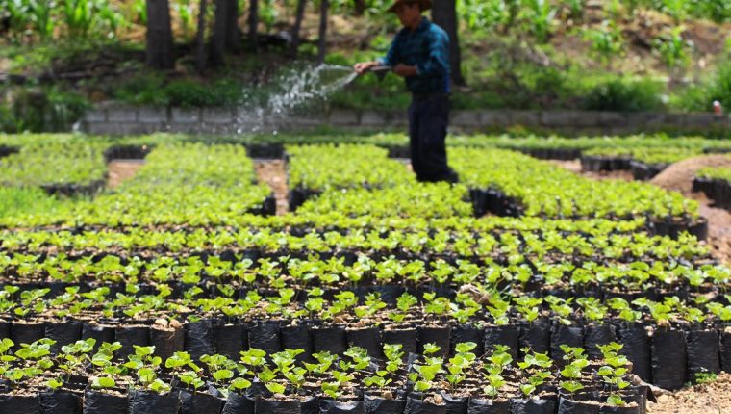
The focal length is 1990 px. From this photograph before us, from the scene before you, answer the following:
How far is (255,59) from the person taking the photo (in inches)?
1400

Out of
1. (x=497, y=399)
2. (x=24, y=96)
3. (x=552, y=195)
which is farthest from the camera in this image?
(x=24, y=96)

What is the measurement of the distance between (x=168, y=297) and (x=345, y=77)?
17864 mm

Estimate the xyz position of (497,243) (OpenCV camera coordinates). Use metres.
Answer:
(0.87, 0.24, 13.03)

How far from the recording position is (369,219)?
14481mm

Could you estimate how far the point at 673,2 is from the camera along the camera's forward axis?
42.7m

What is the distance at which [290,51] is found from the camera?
119 feet

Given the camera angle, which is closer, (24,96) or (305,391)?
(305,391)

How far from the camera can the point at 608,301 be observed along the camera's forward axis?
1035 centimetres

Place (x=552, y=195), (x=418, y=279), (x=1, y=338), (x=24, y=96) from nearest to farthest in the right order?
1. (x=1, y=338)
2. (x=418, y=279)
3. (x=552, y=195)
4. (x=24, y=96)

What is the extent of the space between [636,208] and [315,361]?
6.77 meters

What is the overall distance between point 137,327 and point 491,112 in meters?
23.9

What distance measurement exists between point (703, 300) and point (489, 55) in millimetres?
27669

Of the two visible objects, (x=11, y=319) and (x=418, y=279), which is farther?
(x=418, y=279)

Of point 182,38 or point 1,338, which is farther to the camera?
point 182,38

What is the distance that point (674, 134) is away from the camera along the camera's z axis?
32.2 metres

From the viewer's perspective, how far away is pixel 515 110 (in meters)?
33.5

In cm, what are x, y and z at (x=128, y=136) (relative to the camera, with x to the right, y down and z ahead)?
(-335, -100, 2805)

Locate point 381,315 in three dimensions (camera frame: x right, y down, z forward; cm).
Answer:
(8, 54, 999)

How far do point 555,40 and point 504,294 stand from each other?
101ft

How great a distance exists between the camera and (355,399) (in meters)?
7.69

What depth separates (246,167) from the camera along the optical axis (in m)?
20.8

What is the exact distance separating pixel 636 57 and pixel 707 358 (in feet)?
106
